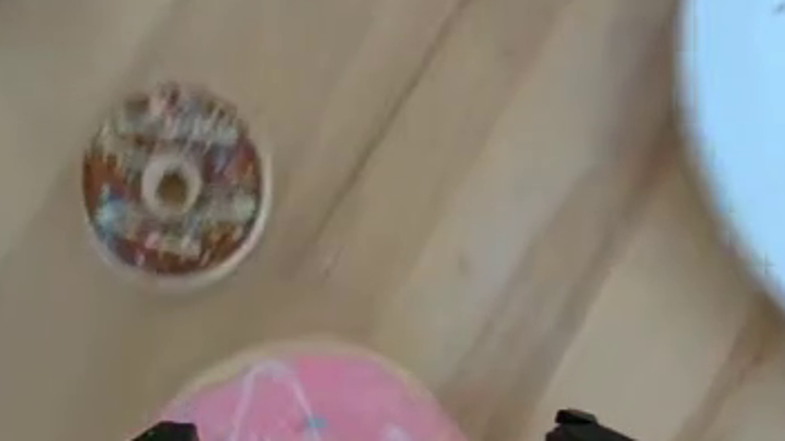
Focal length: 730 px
**Question:** Should a person facing the camera turn right to look at the small chocolate-sprinkled donut at pixel (171, 182)?
**Answer:** yes

**Question:** Which side edge of the image, right or left, would the small chocolate-sprinkled donut at pixel (171, 182) reach if pushed sideways along the longest route out?
**Answer:** right

